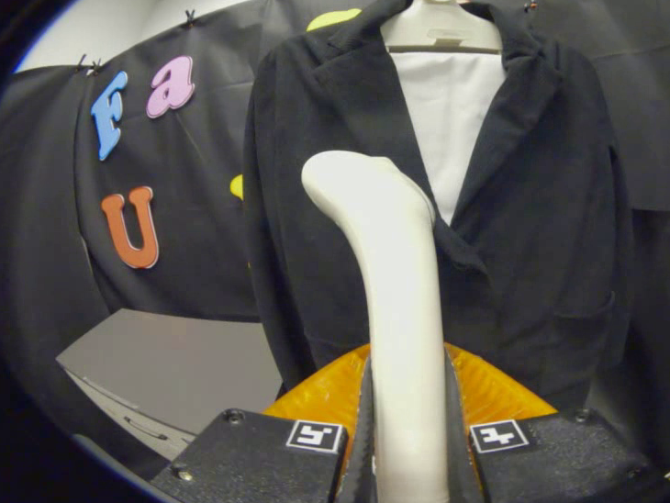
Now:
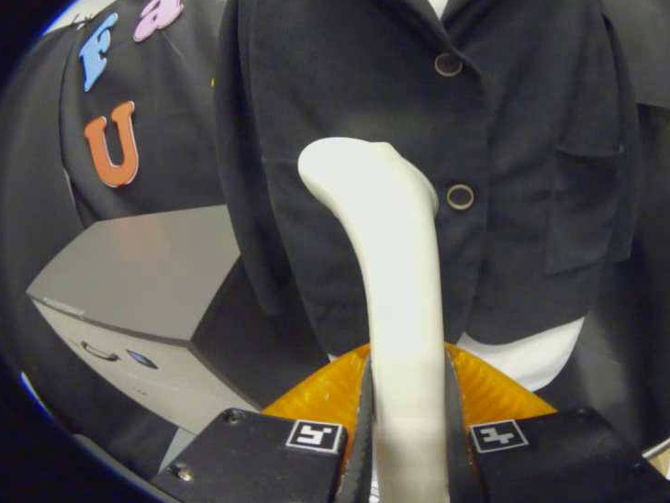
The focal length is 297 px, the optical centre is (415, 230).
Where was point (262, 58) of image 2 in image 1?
[295, 247]
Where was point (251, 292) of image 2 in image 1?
hidden
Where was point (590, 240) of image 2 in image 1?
[582, 368]
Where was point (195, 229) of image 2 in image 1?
[231, 346]
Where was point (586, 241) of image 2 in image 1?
[578, 370]
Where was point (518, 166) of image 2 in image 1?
[520, 331]
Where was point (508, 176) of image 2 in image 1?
[512, 339]
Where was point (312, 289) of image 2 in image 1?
hidden
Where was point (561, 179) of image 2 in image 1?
[557, 332]
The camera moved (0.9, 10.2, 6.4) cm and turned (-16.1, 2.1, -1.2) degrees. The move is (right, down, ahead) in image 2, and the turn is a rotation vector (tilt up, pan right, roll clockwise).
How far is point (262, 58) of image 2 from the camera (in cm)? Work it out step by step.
Same point in image 1: (295, 247)
Lens distortion: too large to triangulate
Depth by eye ≈ 16.9 cm
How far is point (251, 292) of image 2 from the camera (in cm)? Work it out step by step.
Same point in image 1: hidden, so can't triangulate
Depth by eye ≈ 29.6 cm
